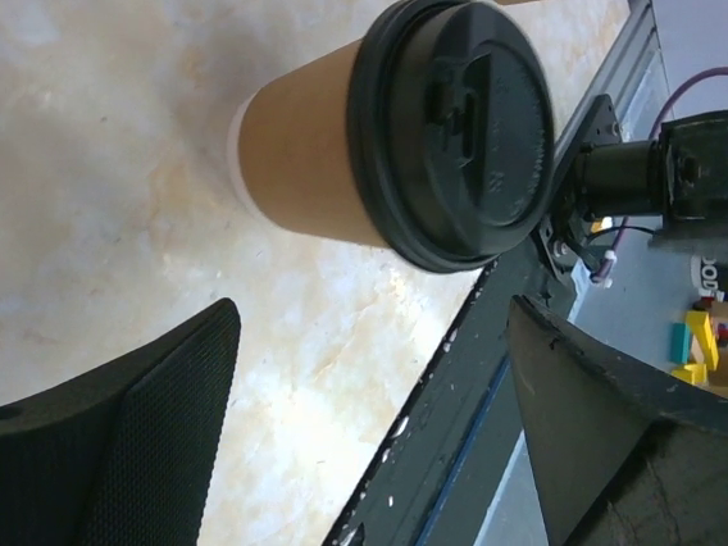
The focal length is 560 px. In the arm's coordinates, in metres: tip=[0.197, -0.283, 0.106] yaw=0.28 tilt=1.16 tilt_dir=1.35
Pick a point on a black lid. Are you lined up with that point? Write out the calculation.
Black lid: at (449, 119)
Going straight down, the gripper lands at: (191, 299)
Gap right in the image ≈ 0.019 m
Gap up in the image ≈ 0.054 m
Image right, in the arm's axes = (cos(yaw), sin(yaw)) = (cos(0.28), sin(0.28)) = (0.961, 0.276)
Image up, in the arm's axes = (-sin(yaw), cos(yaw)) = (-0.276, 0.961)
Move = gap right × image right + gap up × image up = 0.019 × (0.961, 0.276) + 0.054 × (-0.276, 0.961) = (0.003, 0.057) m
New position = tip + move = (0.197, -0.283) + (0.003, 0.057) = (0.200, -0.226) m
Distance to move = √(0.003² + 0.057²) = 0.057 m
Lined up (within 0.02 m)? 0.057 ≥ 0.02, so no
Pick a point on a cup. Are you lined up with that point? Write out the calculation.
Cup: at (392, 141)
Going straight down, the gripper lands at: (191, 299)
Gap right in the image ≈ 0.007 m
Gap up in the image ≈ 0.047 m
Image right, in the arm's axes = (cos(yaw), sin(yaw)) = (cos(0.28), sin(0.28)) = (0.961, 0.276)
Image up, in the arm's axes = (-sin(yaw), cos(yaw)) = (-0.276, 0.961)
Move = gap right × image right + gap up × image up = 0.007 × (0.961, 0.276) + 0.047 × (-0.276, 0.961) = (-0.006, 0.047) m
New position = tip + move = (0.197, -0.283) + (-0.006, 0.047) = (0.191, -0.236) m
Distance to move = √((-0.006)² + 0.047²) = 0.047 m
Lined up (within 0.02 m)? 0.047 ≥ 0.02, so no
